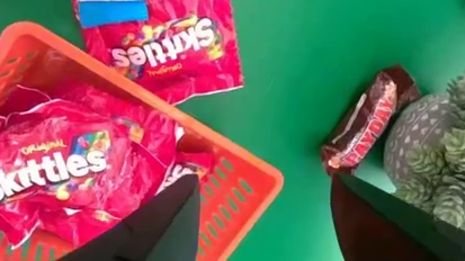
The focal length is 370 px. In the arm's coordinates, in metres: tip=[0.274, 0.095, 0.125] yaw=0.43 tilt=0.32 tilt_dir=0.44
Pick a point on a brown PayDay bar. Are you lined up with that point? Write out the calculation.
Brown PayDay bar: at (393, 91)
Where the gripper would land: (201, 121)
Offset right in the picture ≈ 0.154 m
Offset up in the picture ≈ -0.008 m, ignoring height (the point only appears above the landing spot because of the viewpoint)
Picture right, in the arm's axes = (cos(yaw), sin(yaw)) = (cos(0.43), sin(0.43)) = (0.909, 0.417)
Picture up, in the arm's axes = (-sin(yaw), cos(yaw)) = (-0.417, 0.909)
Move = offset right · picture right + offset up · picture up = 0.154 · (0.909, 0.417) + (-0.008) · (-0.417, 0.909) = (0.143, 0.057) m
Goal = tip + move = (0.274, 0.095) + (0.143, 0.057) = (0.417, 0.152) m
Distance to move = √(0.143² + 0.057²) = 0.154 m
Lined up (within 0.02 m)? 0.154 ≥ 0.02, so no
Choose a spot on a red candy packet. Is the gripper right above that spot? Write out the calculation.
Red candy packet: at (173, 51)
Where the gripper would land: (201, 121)
Offset right in the picture ≈ -0.005 m
Offset up in the picture ≈ 0.028 m
Picture right, in the arm's axes = (cos(yaw), sin(yaw)) = (cos(0.43), sin(0.43)) = (0.909, 0.417)
Picture up, in the arm's axes = (-sin(yaw), cos(yaw)) = (-0.417, 0.909)
Move = offset right · picture right + offset up · picture up = -0.005 · (0.909, 0.417) + 0.028 · (-0.417, 0.909) = (-0.016, 0.023) m
Goal = tip + move = (0.274, 0.095) + (-0.016, 0.023) = (0.258, 0.118) m
Distance to move = √((-0.016)² + 0.023²) = 0.028 m
Lined up (within 0.02 m)? 0.028 ≥ 0.02, so no
